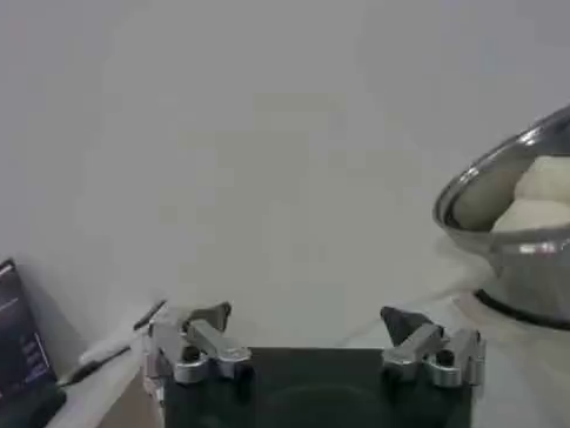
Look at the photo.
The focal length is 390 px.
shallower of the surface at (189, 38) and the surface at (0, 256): surface at (189, 38)
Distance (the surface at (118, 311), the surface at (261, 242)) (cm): 32
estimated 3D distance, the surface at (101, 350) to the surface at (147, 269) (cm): 16
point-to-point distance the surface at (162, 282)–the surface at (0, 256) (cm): 33
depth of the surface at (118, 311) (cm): 74
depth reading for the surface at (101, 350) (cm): 67
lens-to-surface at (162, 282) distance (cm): 72
